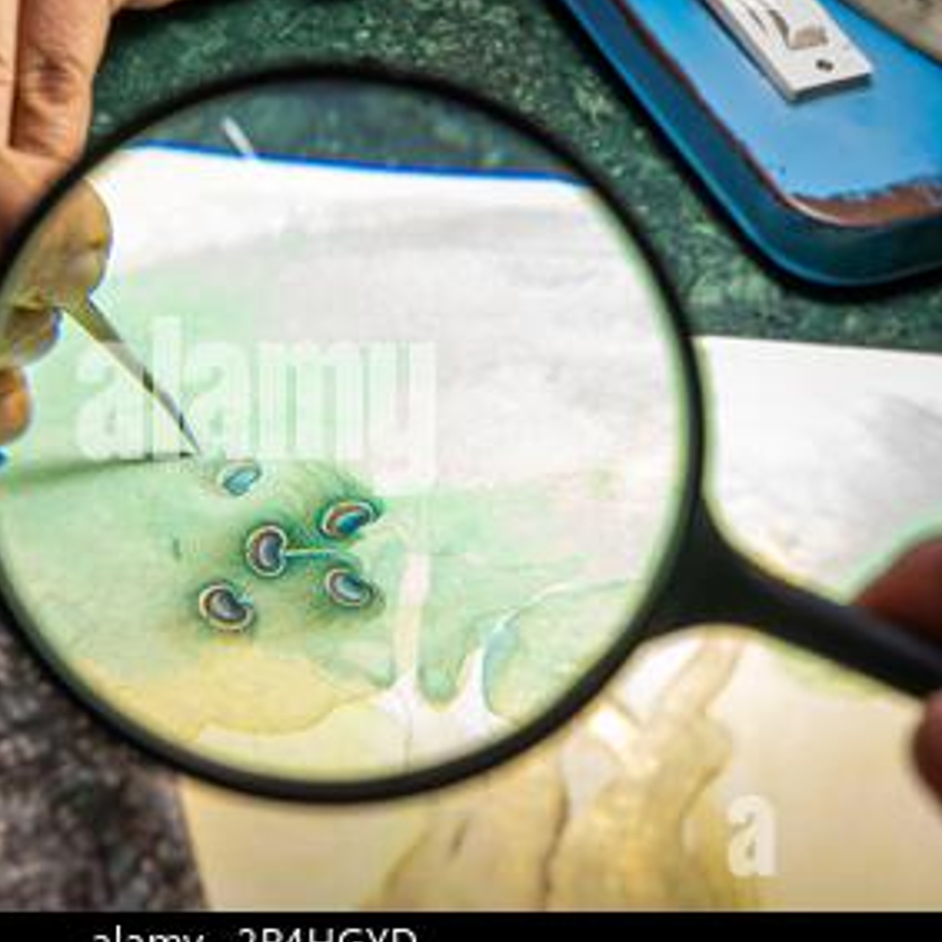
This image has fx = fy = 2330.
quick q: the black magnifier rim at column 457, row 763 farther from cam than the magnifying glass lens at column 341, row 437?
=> Nope.
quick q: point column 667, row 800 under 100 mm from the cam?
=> Nope.
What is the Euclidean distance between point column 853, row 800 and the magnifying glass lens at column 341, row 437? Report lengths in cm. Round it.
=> 9 cm.
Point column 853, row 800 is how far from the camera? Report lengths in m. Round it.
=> 0.33 m.
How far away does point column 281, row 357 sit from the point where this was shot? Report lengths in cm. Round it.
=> 35 cm.
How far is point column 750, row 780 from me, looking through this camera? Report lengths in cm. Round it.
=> 33 cm.
